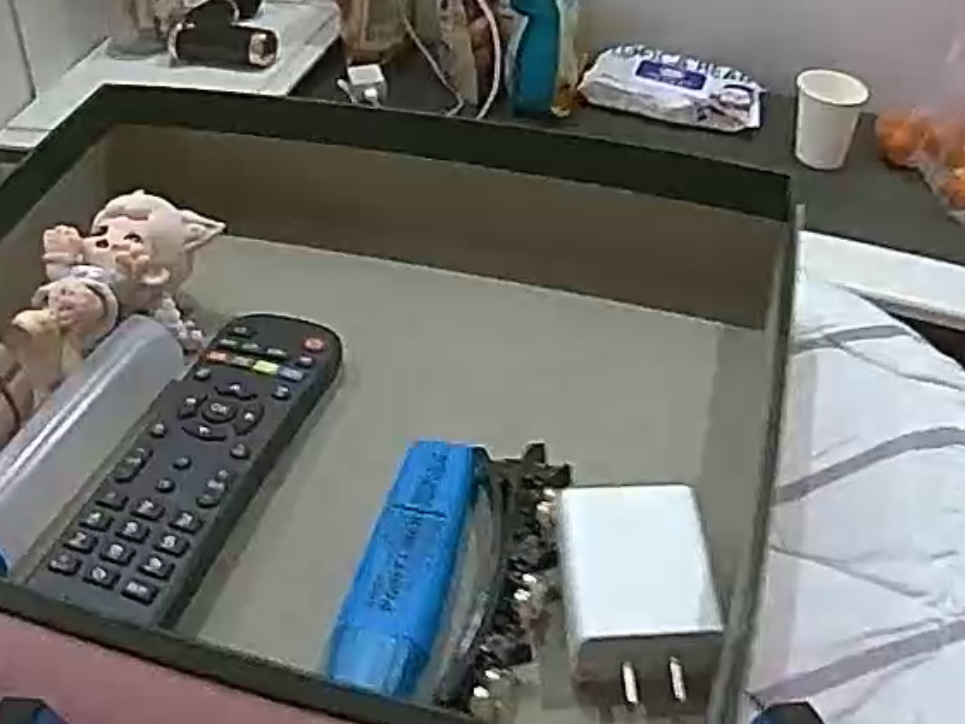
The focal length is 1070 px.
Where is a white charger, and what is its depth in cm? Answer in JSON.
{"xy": [643, 628], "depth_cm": 26.2}
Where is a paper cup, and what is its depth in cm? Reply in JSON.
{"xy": [834, 99], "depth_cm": 96.9}
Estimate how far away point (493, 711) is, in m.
0.268
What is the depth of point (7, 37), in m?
1.063
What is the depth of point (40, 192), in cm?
39.0
